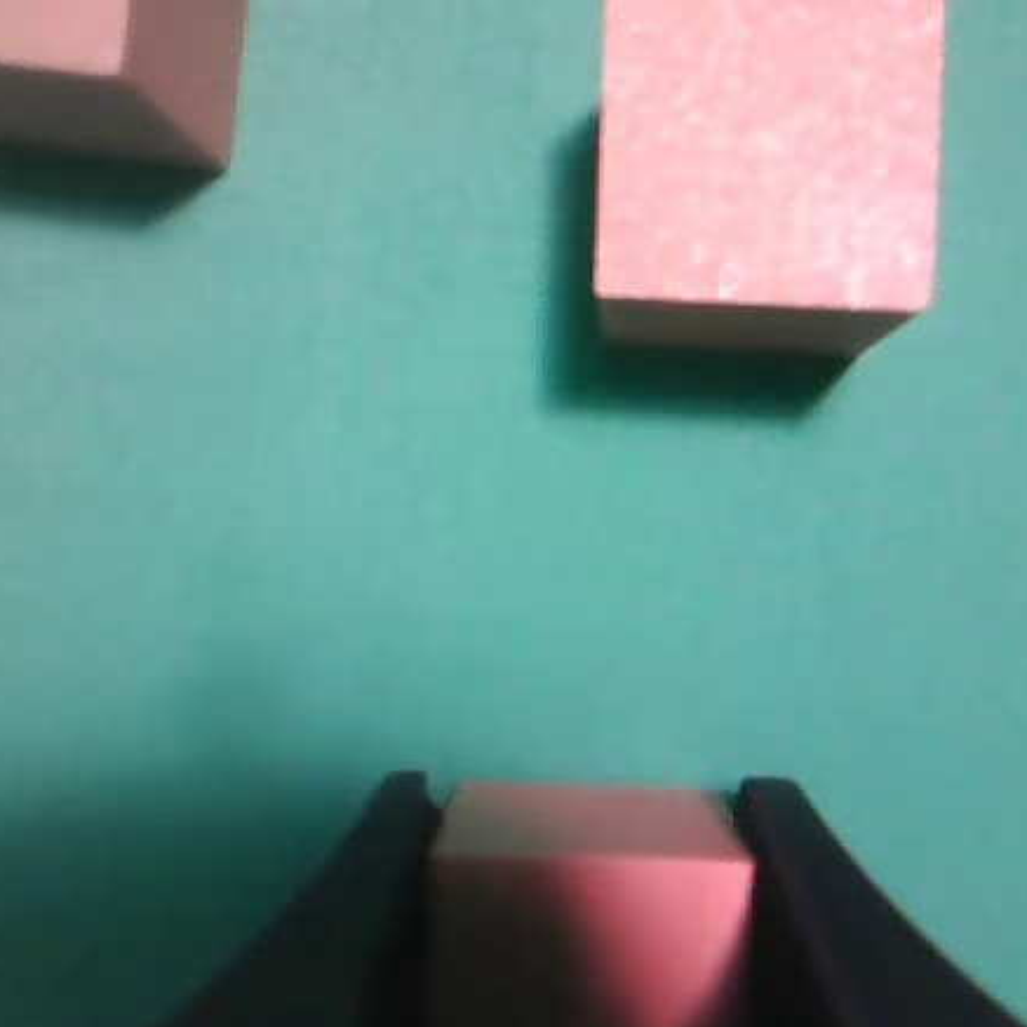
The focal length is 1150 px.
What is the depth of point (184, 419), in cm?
14.4
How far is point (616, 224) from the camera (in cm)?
11.4
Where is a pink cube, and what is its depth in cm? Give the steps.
Pixel: (772, 128)
Edge pixels: (599, 168), (937, 180)
Size in the image = √((937 − 599)² + (180 − 168)²) = 338 px
Real size ≈ 3.3 cm
Distance from the camera = focal length × real size / size in the image = 1150 × 3.3 / 338 = 11.2 cm
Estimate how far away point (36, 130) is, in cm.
13.4
